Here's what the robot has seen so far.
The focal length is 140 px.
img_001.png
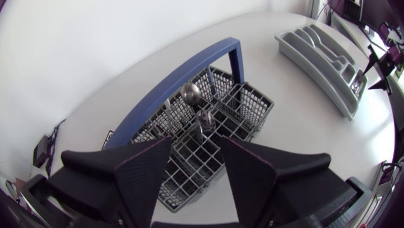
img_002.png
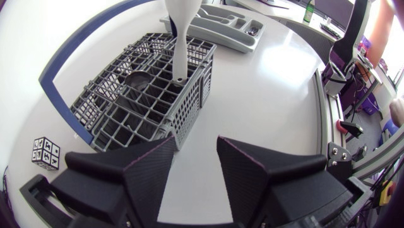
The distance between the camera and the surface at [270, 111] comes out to 28 centimetres.
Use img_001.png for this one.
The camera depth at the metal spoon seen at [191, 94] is 21 centimetres.
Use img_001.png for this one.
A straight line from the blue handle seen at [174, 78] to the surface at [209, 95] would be 11 centimetres long.
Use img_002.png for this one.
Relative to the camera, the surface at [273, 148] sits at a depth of 23 centimetres.
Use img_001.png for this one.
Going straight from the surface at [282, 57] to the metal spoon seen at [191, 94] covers 38 centimetres.
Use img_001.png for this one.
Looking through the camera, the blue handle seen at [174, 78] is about 13 centimetres away.
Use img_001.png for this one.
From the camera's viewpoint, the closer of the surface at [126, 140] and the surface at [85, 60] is the surface at [126, 140].
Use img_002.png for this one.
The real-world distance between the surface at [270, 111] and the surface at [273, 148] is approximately 9 centimetres.
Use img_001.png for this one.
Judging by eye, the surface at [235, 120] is 20 centimetres from the camera.
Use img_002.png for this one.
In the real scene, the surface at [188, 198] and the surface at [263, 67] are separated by 38 centimetres, point to point.
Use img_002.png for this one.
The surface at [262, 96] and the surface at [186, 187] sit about 25 centimetres from each other.
